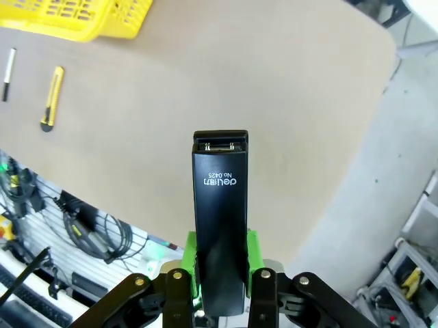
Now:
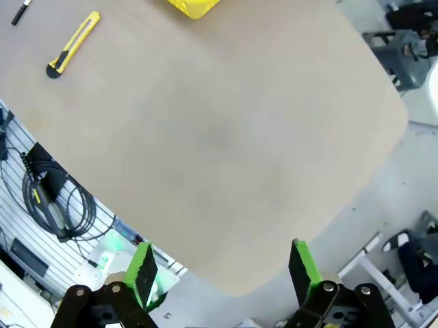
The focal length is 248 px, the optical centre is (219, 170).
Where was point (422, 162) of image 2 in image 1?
out of view
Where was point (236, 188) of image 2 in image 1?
hidden
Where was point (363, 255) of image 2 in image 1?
[425, 198]
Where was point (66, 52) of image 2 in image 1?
[49, 107]
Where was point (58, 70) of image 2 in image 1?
[49, 123]
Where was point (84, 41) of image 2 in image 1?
[59, 93]
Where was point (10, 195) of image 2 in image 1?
[58, 236]
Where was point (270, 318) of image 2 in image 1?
[349, 287]
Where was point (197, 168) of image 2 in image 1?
[186, 165]
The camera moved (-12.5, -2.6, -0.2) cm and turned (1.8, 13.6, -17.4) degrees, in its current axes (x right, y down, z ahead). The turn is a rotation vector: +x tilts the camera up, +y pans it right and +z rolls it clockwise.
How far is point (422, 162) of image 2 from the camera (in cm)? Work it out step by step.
Match in image 1: out of view, so can't triangulate
Estimated depth ≈ 158.1 cm
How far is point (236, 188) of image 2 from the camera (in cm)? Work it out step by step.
Match in image 1: hidden, so can't triangulate
Estimated depth ≈ 45.2 cm
